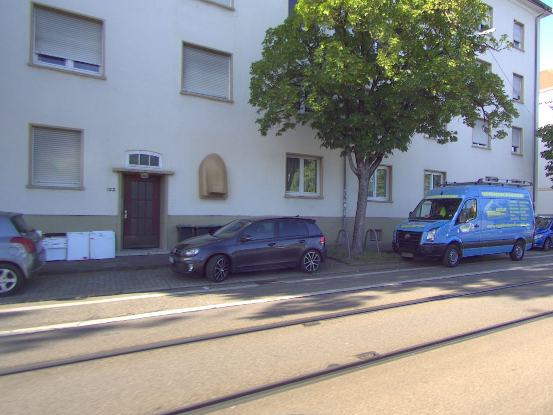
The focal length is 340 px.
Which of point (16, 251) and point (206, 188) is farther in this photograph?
point (206, 188)

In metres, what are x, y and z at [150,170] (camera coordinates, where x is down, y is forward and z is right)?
(-1.09, 10.86, -3.88)

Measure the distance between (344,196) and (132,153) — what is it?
27.0 feet

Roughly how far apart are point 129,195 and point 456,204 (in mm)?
10451

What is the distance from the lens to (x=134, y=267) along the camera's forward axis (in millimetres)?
9193

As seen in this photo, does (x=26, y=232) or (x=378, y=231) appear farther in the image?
(x=378, y=231)

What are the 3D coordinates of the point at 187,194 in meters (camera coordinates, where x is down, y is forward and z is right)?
(-0.42, 11.53, -2.92)

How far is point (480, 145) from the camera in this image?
62.5 ft

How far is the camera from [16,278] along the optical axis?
21.8 feet

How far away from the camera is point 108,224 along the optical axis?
10492 millimetres

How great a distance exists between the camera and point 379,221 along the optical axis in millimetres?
15309

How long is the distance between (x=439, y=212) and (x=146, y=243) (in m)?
10.1

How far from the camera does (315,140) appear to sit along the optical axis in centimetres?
1375

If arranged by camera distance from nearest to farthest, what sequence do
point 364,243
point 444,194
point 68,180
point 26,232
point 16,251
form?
point 16,251
point 26,232
point 68,180
point 444,194
point 364,243

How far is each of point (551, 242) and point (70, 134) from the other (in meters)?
20.1

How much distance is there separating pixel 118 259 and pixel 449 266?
9.61 meters

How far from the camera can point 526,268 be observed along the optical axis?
923cm

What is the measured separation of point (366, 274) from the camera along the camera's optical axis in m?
8.61

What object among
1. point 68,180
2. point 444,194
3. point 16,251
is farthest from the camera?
point 444,194

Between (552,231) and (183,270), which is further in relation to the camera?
(552,231)

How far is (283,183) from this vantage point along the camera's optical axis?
1313cm

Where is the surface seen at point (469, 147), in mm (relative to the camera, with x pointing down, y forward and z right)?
(-3191, 18327, 10794)

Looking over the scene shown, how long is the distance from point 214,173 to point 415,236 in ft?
23.7
